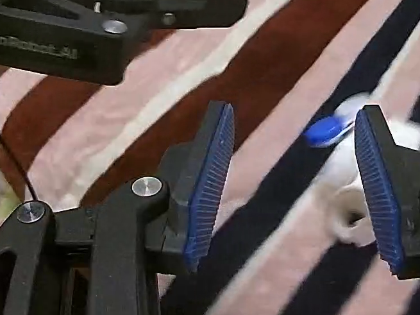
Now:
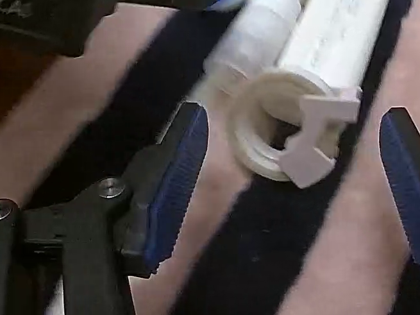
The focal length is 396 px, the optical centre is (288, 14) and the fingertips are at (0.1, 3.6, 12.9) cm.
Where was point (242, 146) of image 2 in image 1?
[332, 225]
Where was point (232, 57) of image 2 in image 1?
[327, 176]
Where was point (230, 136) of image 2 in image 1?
[325, 218]
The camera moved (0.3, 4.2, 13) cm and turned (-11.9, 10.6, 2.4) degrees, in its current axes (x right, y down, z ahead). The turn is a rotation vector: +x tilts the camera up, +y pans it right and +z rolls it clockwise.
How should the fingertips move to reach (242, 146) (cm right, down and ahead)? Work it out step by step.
Match in image 1: (332, 225)
Lens distortion: too large to triangulate
Depth ≈ 14.1 cm
Right of the camera ≈ -1.7 cm
Down from the camera ≈ 4.9 cm
Offset = (right, down, depth) − fingertips = (-1.7, 4.9, 14.1) − (0.1, 3.6, 12.9) = (-1.8, 1.3, 1.2) cm
Between the fingers? maybe
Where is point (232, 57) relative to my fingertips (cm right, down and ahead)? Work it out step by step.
Match in image 1: (327, 176)
Lens distortion: too large to triangulate
Depth ≈ 15.7 cm
Right of the camera = (x − centre x) × depth ÷ focal length = (232 − 288) × 15.7 ÷ 396 = -2.2 cm
Down from the camera = (y − centre y) × depth ÷ focal length = (57 − 14) × 15.7 ÷ 396 = 1.7 cm
Offset = (right, down, depth) − fingertips = (-2.2, 1.7, 15.7) − (0.1, 3.6, 12.9) = (-2.3, -1.9, 2.8) cm
Between the fingers? no
